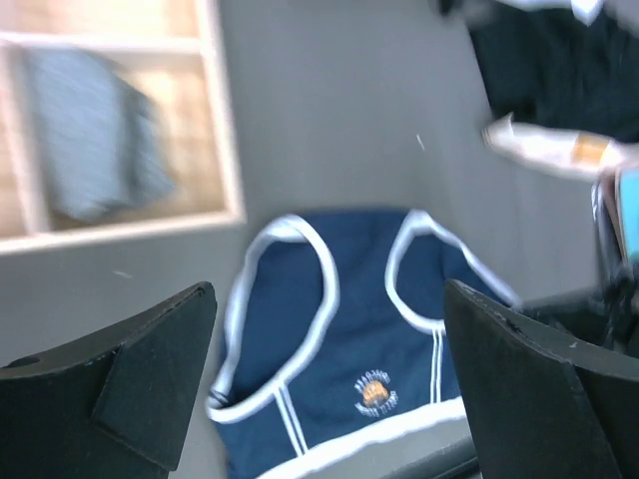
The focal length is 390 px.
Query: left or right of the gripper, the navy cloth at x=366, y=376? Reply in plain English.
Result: It's right for the navy cloth at x=366, y=376.
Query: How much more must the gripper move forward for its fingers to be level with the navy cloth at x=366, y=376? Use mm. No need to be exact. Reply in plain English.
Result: 48 millimeters more.
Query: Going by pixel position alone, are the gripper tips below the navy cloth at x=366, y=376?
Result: No.
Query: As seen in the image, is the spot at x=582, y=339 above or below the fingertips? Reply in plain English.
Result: The spot at x=582, y=339 appears below the fingertips in the image.
